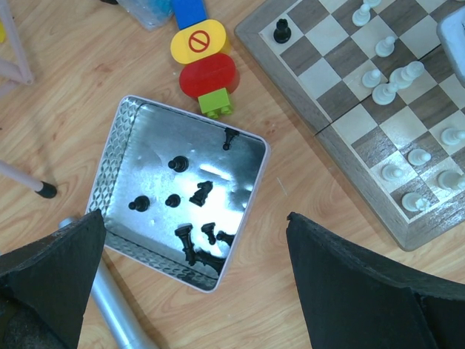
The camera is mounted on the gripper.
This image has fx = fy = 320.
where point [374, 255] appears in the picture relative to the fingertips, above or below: Below.
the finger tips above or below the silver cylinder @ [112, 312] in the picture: Above.
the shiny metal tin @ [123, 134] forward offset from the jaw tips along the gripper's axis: 20 centimeters.
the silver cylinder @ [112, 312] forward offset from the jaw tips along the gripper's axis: 4 centimeters.
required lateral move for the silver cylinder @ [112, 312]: Left.
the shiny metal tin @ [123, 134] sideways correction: 9 centimeters to the left.
